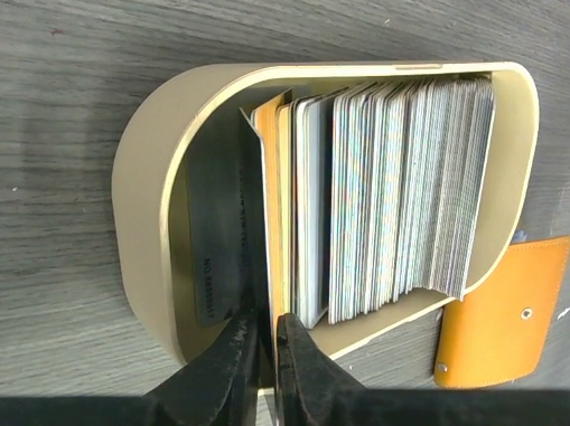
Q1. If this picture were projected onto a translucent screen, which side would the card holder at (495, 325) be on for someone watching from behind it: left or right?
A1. Left.

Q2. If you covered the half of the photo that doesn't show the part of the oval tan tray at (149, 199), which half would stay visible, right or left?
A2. Left.

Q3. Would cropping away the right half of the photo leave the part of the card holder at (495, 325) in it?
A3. No.

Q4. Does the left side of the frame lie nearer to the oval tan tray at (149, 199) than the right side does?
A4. Yes.

